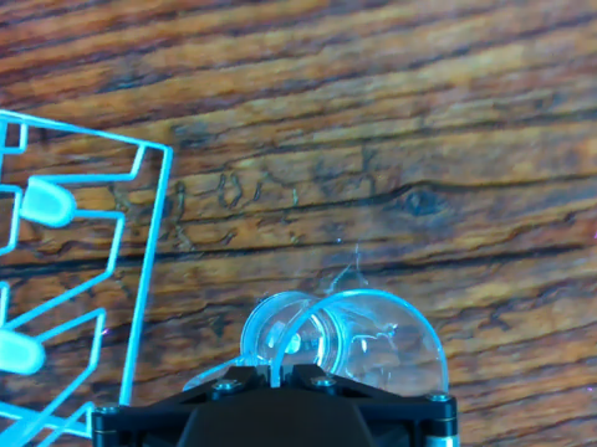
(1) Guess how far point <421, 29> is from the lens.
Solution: approx. 14.9 inches
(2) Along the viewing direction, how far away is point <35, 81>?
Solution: approx. 16.5 inches
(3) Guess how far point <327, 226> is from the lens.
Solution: approx. 15.9 inches
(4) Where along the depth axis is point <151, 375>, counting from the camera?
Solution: approx. 17.3 inches
